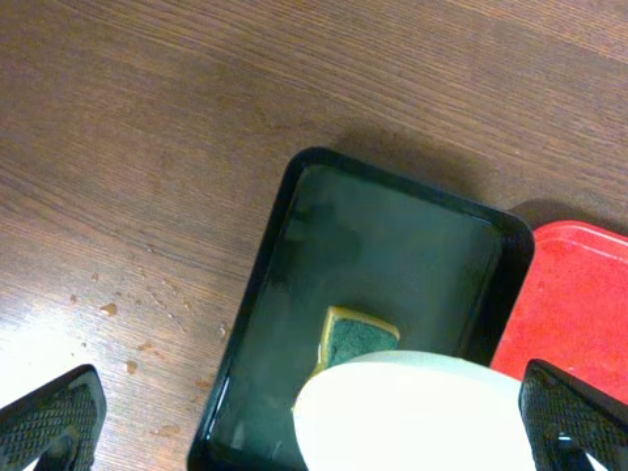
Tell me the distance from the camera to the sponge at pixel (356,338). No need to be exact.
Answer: roughly 32 cm
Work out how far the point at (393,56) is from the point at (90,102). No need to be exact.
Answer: roughly 25 cm
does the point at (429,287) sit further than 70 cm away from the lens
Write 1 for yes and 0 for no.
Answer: 0
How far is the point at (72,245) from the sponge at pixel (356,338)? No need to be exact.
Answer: roughly 24 cm
